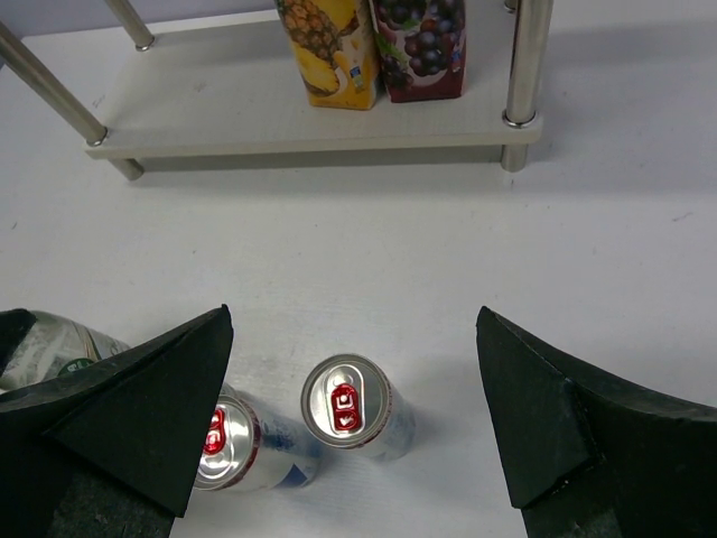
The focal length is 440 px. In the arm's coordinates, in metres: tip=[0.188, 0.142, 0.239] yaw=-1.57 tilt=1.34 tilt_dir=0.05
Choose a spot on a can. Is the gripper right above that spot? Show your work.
Can: at (354, 411)
Going straight down, the gripper lands at: (424, 418)
Offset right in the picture ≈ -0.025 m
Offset up in the picture ≈ -0.014 m
Picture right, in the arm's axes = (cos(yaw), sin(yaw)) = (cos(-1.57), sin(-1.57)) = (0.001, -1.000)
Picture up, in the arm's axes = (-sin(yaw), cos(yaw)) = (1.000, 0.001)
Move = offset right · picture right + offset up · picture up = -0.025 · (0.001, -1.000) + (-0.014) · (1.000, 0.001) = (-0.014, 0.025) m
Goal = tip + move = (0.188, 0.142) + (-0.014, 0.025) = (0.174, 0.167) m
Distance to move = √((-0.014)² + 0.025²) = 0.029 m
Lined up (within 0.02 m)? 0.029 ≥ 0.02, so no
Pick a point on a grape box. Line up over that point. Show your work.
Grape box: at (419, 33)
Going straight down, the gripper lands at: (424, 418)
Offset right in the picture ≈ 0.025 m
Offset up in the picture ≈ 0.280 m
Picture right, in the arm's axes = (cos(yaw), sin(yaw)) = (cos(-1.57), sin(-1.57)) = (0.001, -1.000)
Picture up, in the arm's axes = (-sin(yaw), cos(yaw)) = (1.000, 0.001)
Move = offset right · picture right + offset up · picture up = 0.025 · (0.001, -1.000) + 0.280 · (1.000, 0.001) = (0.280, -0.025) m
Goal = tip + move = (0.188, 0.142) + (0.280, -0.025) = (0.468, 0.117) m
Distance to move = √(0.280² + (-0.025)²) = 0.281 m
Lined up before the move (within 0.02 m)? 0.281 ≥ 0.02, so no
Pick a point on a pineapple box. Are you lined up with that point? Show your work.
Pineapple box: at (329, 33)
Going straight down, the gripper lands at: (424, 418)
Offset right in the picture ≈ -0.047 m
Offset up in the picture ≈ 0.285 m
Picture right, in the arm's axes = (cos(yaw), sin(yaw)) = (cos(-1.57), sin(-1.57)) = (0.001, -1.000)
Picture up, in the arm's axes = (-sin(yaw), cos(yaw)) = (1.000, 0.001)
Move = offset right · picture right + offset up · picture up = -0.047 · (0.001, -1.000) + 0.285 · (1.000, 0.001) = (0.285, 0.047) m
Goal = tip + move = (0.188, 0.142) + (0.285, 0.047) = (0.473, 0.189) m
Distance to move = √(0.285² + 0.047²) = 0.289 m
Lined up (within 0.02 m)? 0.289 ≥ 0.02, so no
